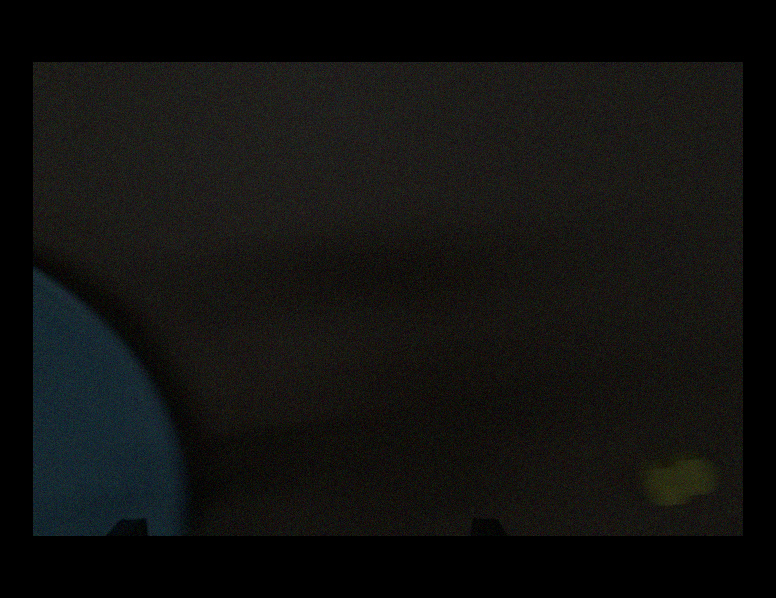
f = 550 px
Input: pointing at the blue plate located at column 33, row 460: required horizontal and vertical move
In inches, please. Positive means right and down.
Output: (-5, 0)
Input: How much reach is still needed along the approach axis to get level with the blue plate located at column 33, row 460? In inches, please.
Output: 2
